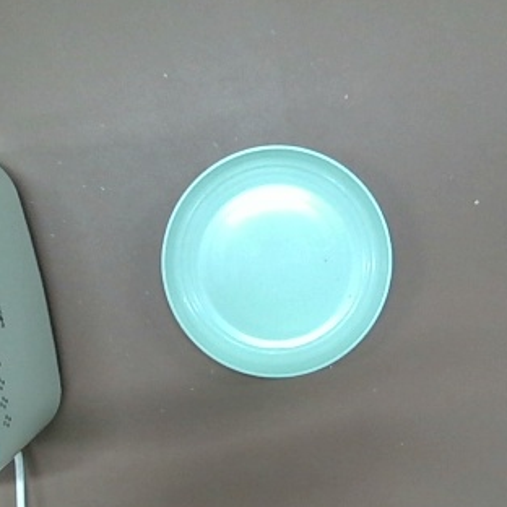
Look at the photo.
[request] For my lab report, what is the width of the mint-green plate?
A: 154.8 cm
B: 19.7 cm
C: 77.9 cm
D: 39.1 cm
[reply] B
